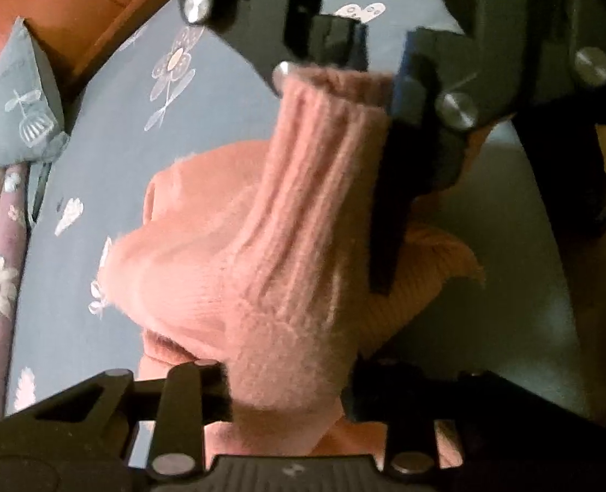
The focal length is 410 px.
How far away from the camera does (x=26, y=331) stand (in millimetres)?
709

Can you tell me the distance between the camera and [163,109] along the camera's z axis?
0.574 metres

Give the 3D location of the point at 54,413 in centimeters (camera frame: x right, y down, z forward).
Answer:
(-5.1, 3.5, 6.8)

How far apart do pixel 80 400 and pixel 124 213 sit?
1.670ft

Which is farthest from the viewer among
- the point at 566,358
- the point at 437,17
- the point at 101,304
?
the point at 101,304

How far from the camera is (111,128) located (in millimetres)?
710

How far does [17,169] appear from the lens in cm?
90.6

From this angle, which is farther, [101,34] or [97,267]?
[101,34]

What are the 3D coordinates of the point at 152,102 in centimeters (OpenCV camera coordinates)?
(-25.2, -24.1, 62.2)

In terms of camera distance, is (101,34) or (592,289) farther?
(101,34)

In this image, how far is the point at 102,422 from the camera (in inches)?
2.66

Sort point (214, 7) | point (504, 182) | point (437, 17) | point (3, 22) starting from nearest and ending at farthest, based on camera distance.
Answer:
1. point (214, 7)
2. point (504, 182)
3. point (437, 17)
4. point (3, 22)

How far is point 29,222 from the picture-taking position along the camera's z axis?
896 millimetres

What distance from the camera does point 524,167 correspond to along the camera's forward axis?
0.224 m

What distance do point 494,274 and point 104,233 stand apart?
1.752 ft

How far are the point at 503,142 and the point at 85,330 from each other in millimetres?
548

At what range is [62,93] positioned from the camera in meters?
1.002

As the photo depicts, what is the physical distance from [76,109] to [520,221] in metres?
1.132

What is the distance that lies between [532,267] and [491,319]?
0.038 metres

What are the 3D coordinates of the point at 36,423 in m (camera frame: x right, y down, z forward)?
(-0.050, 0.033, 0.059)

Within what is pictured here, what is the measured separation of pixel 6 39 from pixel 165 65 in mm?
702

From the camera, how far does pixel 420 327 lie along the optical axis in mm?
234

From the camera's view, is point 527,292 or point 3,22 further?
point 3,22
